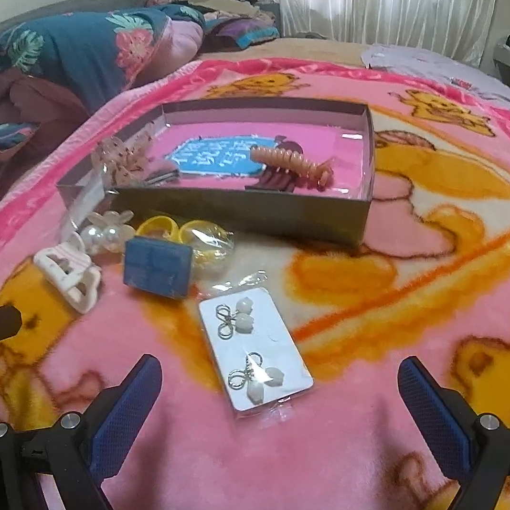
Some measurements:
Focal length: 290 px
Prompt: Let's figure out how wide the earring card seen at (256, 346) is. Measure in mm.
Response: about 41 mm

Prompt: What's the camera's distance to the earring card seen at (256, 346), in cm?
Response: about 14.1 cm

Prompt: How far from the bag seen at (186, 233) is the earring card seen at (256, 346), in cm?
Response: about 10.3 cm

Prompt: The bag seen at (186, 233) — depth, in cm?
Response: about 19.9 cm

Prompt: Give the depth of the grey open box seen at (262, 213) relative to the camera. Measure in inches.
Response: about 7.8 in

